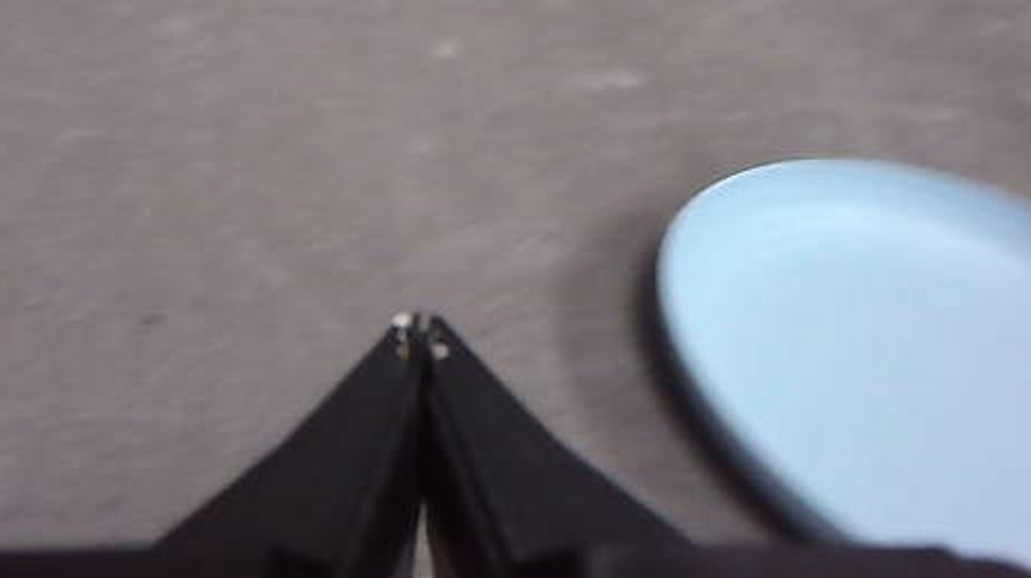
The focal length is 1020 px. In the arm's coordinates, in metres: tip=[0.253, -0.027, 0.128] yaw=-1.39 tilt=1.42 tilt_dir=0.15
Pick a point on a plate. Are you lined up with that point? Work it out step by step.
Plate: at (910, 358)
Going straight down, the gripper lands: below the image
Error right in the image ≈ 0.177 m
Error up in the image ≈ 0.151 m
Image right, in the arm's axes = (cos(yaw), sin(yaw)) = (cos(-1.39), sin(-1.39)) = (0.180, -0.984)
Image up, in the arm's axes = (-sin(yaw), cos(yaw)) = (0.984, 0.180)
Move = error right × image right + error up × image up = 0.177 × (0.180, -0.984) + 0.151 × (0.984, 0.180) = (0.180, -0.147) m
New position = tip + move = (0.253, -0.027) + (0.180, -0.147) = (0.433, -0.174) m
Length of the move = √(0.180² + (-0.147)²) = 0.232 m
Lined up (within 0.02 m)? 0.232 ≥ 0.02, so no
